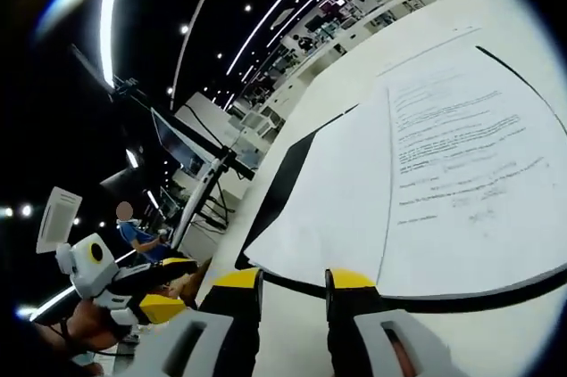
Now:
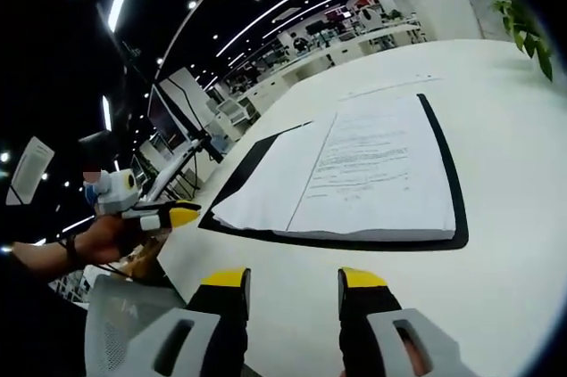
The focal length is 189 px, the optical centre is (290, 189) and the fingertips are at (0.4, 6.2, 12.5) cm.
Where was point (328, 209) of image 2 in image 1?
[451, 242]
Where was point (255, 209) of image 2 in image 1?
[311, 248]
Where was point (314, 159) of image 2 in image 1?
[387, 155]
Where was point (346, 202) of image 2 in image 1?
[476, 224]
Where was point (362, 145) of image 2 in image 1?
[453, 120]
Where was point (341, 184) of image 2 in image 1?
[453, 192]
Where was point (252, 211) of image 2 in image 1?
[306, 251]
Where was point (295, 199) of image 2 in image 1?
[381, 228]
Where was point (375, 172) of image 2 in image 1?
[497, 161]
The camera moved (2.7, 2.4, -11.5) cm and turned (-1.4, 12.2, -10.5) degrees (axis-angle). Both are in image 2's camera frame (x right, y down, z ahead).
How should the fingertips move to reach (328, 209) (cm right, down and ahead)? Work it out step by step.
In image 1: (451, 242)
Lens distortion: too large to triangulate
Depth ≈ 21.5 cm
Right of the camera = (x − centre x) × depth / focal length = (328 − 290) × 21.5 / 189 = 4.3 cm
Down from the camera = (y − centre y) × depth / focal length = (209 − 189) × 21.5 / 189 = 2.3 cm
From the fingertips = (right, down, depth) − fingertips = (4.3, 2.3, 21.5) − (0.4, 6.2, 12.5) = (3.9, -3.9, 9.0) cm
Between the fingers? no
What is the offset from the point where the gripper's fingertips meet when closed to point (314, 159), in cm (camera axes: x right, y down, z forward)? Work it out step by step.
In image 1: (387, 155)
Lens distortion: too large to triangulate
Depth ≈ 30.8 cm
Right of the camera ≈ 4.1 cm
Down from the camera ≈ -4.9 cm
From the fingertips = (right, down, depth) − fingertips = (4.1, -4.9, 30.8) − (0.4, 6.2, 12.5) = (3.7, -11.1, 18.3) cm
Between the fingers? no
